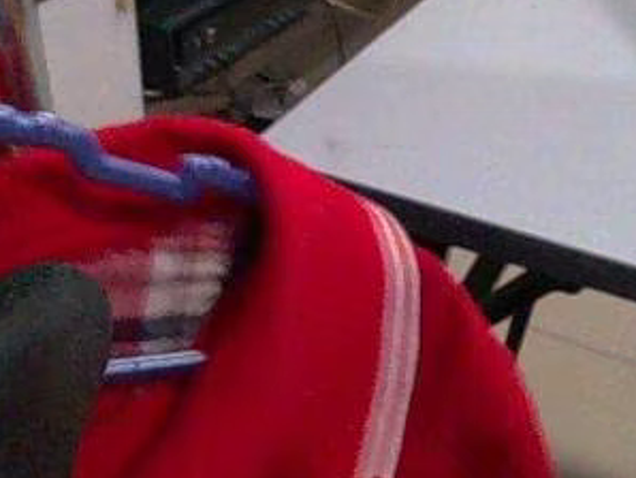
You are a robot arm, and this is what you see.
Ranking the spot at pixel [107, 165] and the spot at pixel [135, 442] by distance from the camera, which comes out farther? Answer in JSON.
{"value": "spot at pixel [135, 442]"}
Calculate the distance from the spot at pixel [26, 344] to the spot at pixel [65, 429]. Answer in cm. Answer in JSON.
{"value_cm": 1.3}
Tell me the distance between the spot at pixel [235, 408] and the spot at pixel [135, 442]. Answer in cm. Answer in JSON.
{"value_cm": 2.8}
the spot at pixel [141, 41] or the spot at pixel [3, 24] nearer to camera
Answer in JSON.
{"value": "spot at pixel [3, 24]"}
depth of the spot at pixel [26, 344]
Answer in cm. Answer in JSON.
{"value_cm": 7.7}
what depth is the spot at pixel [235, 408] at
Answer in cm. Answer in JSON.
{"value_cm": 20.6}
